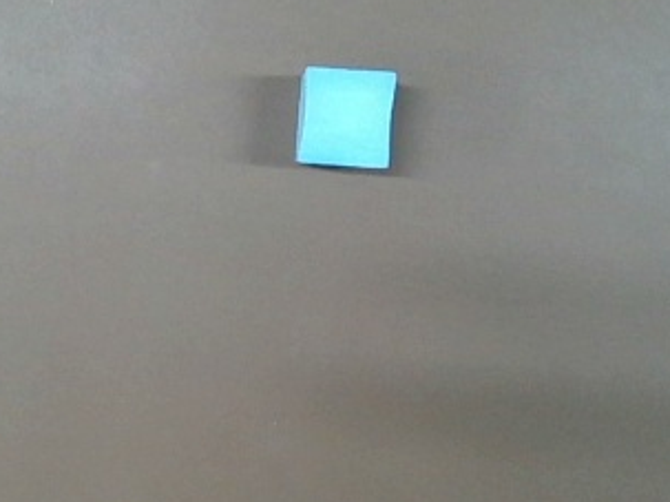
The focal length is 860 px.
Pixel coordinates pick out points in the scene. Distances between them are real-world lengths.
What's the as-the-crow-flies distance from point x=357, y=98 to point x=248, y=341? Roughly 19.4 cm in a straight line.
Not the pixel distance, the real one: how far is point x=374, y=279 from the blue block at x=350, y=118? Estimated: 12.9 cm.
